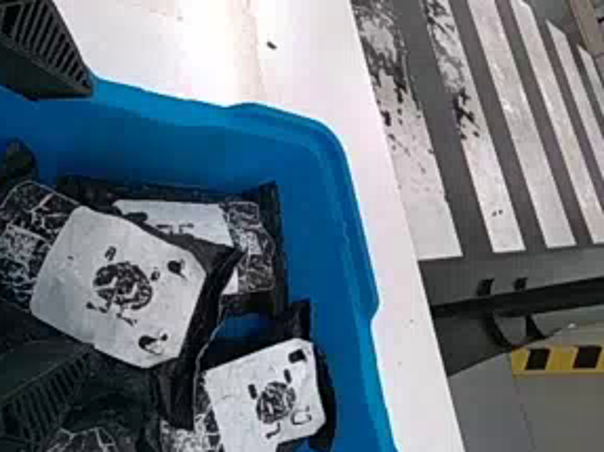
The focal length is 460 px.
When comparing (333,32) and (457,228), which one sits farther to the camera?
(457,228)

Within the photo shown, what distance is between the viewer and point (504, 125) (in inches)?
116.50

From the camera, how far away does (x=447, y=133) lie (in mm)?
2380

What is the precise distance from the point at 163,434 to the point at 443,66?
8.867 feet

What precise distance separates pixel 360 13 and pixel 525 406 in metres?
1.892

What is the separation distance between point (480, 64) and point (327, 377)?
10.362 feet

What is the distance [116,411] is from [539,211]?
316.1cm

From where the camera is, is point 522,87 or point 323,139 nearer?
point 323,139

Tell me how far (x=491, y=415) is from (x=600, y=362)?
466 millimetres

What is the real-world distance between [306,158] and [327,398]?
14.1 cm

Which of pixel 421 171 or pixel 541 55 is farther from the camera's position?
pixel 541 55

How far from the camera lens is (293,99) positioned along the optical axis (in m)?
0.393

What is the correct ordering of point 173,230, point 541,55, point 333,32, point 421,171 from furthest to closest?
point 541,55 → point 421,171 → point 333,32 → point 173,230

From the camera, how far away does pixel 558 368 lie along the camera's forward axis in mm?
1995

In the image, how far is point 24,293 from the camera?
174 mm

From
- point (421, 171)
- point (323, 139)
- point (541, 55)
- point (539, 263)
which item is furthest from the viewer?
point (541, 55)

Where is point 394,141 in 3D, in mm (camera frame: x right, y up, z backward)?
(391, 363, -2001)

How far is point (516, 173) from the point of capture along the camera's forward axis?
9.425 feet

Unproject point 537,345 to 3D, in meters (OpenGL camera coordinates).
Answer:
(1.058, -0.542, -2.179)

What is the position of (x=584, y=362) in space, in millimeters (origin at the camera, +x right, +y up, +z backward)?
(1117, -545, -1939)

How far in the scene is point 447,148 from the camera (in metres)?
2.334

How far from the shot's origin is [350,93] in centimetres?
45.4

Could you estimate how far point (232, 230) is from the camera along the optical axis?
26.2cm
